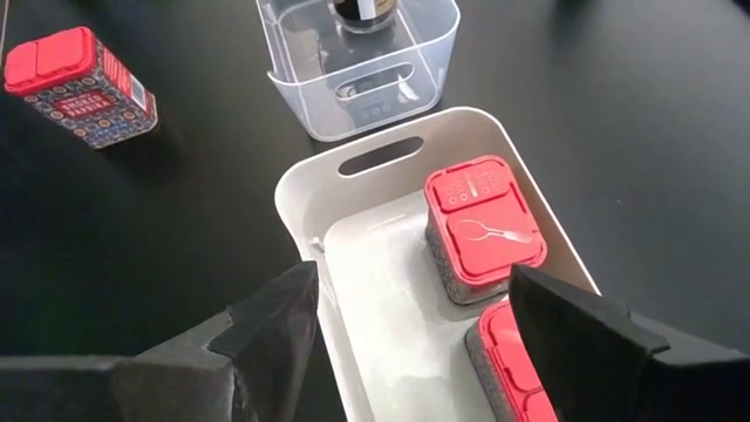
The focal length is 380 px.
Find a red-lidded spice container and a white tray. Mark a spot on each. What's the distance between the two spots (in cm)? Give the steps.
Red-lidded spice container: at (66, 75), depth ≈ 27.3 cm
White tray: at (394, 327), depth ≈ 25.4 cm
Offset in the image plane ≈ 29.7 cm
Depth offset = 27.3 - 25.4 = 1.9 cm
Distance = sqrt(offset in the image plane^2 + depth offset^2) = sqrt(29.7^2 + 1.9^2) = 29.8 cm
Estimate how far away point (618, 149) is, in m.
0.292
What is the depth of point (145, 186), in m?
0.326
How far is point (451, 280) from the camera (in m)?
0.217
